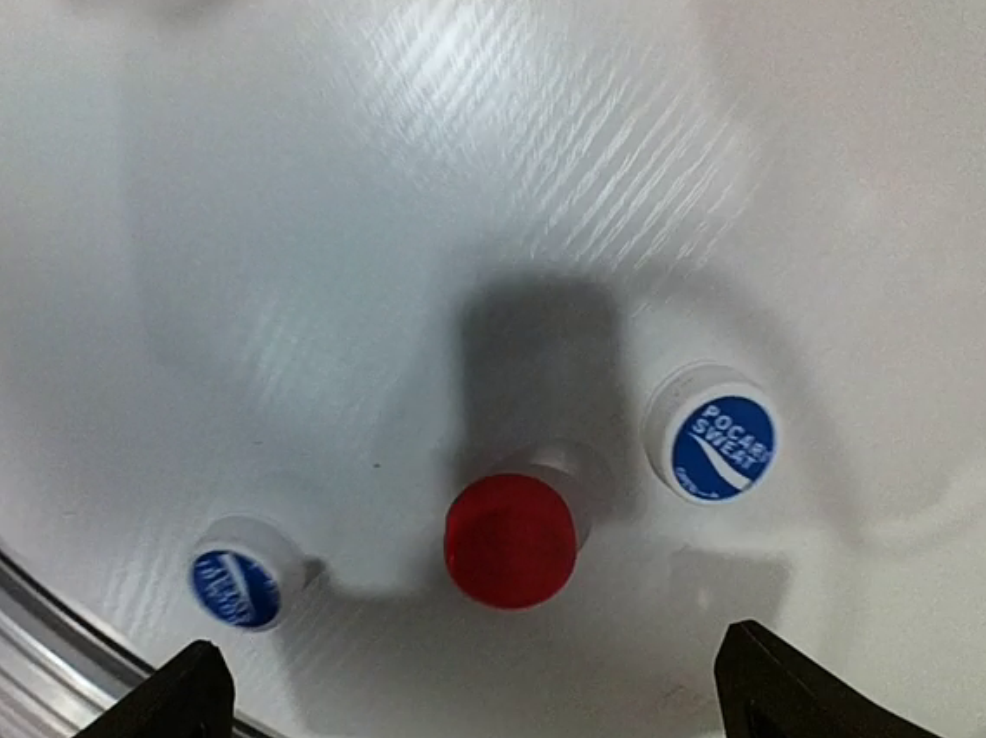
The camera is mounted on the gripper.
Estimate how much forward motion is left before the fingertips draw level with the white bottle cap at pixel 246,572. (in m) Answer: approximately 0.044 m
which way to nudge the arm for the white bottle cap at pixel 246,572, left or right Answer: left
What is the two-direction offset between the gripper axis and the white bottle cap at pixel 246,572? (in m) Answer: 0.054 m left and 0.025 m down
